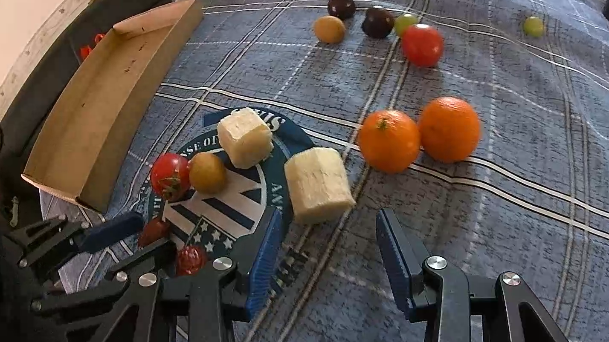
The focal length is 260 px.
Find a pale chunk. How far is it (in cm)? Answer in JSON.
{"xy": [314, 174], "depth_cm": 12.5}
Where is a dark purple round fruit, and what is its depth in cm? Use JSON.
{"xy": [340, 7], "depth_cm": 23.0}
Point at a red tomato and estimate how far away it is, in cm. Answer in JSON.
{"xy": [421, 41], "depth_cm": 17.2}
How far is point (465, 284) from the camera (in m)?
0.063
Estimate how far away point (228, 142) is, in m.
0.151
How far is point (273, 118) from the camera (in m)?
0.185
